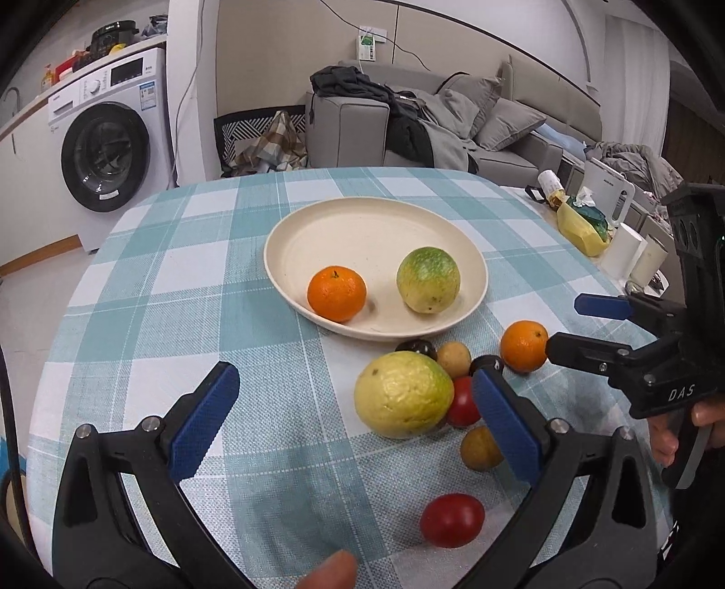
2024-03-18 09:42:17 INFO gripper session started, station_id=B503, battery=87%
Input: need distance the grey sofa at (x=509, y=164) to the green-yellow guava at (x=428, y=279)
In centimeters, please. A rough figure will do.
Output: 158cm
Input: closer to camera: the yellow bag at (x=582, y=227) or the surface at (x=409, y=251)?
Output: the surface at (x=409, y=251)
Input: Can you tell if the grey sofa at (x=509, y=164) is closer to the camera than the green-yellow guava at (x=428, y=279)? Answer yes or no.
Output: no
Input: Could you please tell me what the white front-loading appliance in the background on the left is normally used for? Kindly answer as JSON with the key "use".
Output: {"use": "washing clothes"}
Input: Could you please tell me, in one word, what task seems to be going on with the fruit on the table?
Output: Sorting
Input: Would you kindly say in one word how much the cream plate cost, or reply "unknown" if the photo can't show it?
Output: Unknown
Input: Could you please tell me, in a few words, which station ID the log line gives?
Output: Station ID B503
Input: how far behind the surface at (x=159, y=381), depth-wise, is the surface at (x=370, y=264) in centimeters? A rough figure will do.
Output: 12cm
